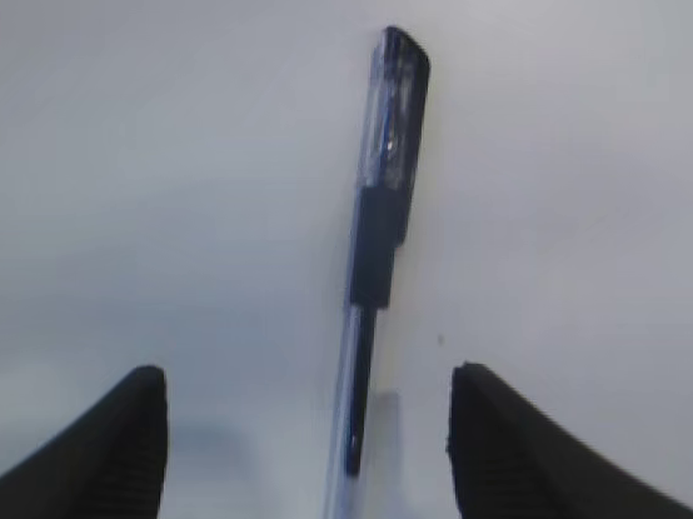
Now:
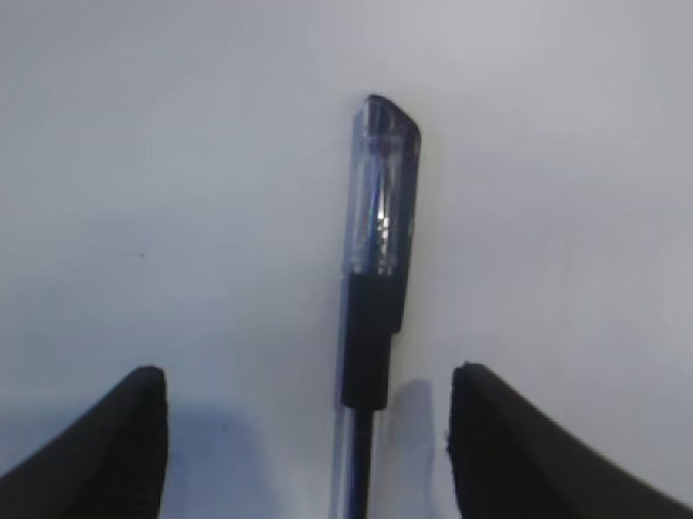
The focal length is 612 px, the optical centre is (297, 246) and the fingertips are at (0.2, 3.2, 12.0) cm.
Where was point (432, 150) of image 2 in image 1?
[441, 87]
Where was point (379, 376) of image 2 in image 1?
[384, 282]
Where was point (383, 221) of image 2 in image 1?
[393, 141]
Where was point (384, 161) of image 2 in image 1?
[397, 87]
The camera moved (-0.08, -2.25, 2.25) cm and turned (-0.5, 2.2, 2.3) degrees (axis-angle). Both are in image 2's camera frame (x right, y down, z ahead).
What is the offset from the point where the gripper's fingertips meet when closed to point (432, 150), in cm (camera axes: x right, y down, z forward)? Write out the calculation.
Match in image 1: (441, 87)
Lens distortion: small
Corrected for the turn = (441, 87) rotated by (0.5, -2.2, -2.3) degrees = (410, 77)
Parallax in y = 77 - 150 = -73 px
Pixels from centre = 77 - 246 = -169 px
Depth = (focal length * move down - pixels from centre * move ahead) / parallax = (612 * (-2.25) - (-169) * 2.25) / (-73) = (-1377 - (-380.25)) / (-73) = -996.75 / (-73) = 13.7 cm
Right of the camera = (x - centre x) * depth / focal length = (432 - 297) * 13.7 / 612 = 3.0 cm
Down from the camera = (y - centre y) * depth / focal length = (150 - 246) * 13.7 / 612 = -2.1 cm
From the fingertips = (right, down, depth) - fingertips = (3.0, -2.1, 13.7) - (0.2, 3.2, 12.0) = (2.8, -5.3, 1.7) cm
Between the fingers? no
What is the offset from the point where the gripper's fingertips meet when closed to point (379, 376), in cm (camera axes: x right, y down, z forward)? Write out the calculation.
Match in image 1: (384, 282)
Lens distortion: small
Corrected for the turn = (384, 282) rotated by (0.5, -2.2, -2.3) degrees = (361, 273)
Parallax in y = 273 - 376 = -103 px
Pixels from centre = 273 - 246 = 27 px
Depth = (focal length * move down - pixels from centre * move ahead) / parallax = (612 * (-2.25) - 27 * 2.25) / (-103) = (-1377 - 60.75) / (-103) = -1437.75 / (-103) = 14.0 cm
Right of the camera = (x - centre x) * depth / focal length = (379 - 297) * 14.0 / 612 = 1.9 cm
Down from the camera = (y - centre y) * depth / focal length = (376 - 246) * 14.0 / 612 = 3.0 cm
From the fingertips = (right, down, depth) - fingertips = (1.9, 3.0, 14.0) - (0.2, 3.2, 12.0) = (1.7, -0.2, 2.0) cm
Between the fingers? no
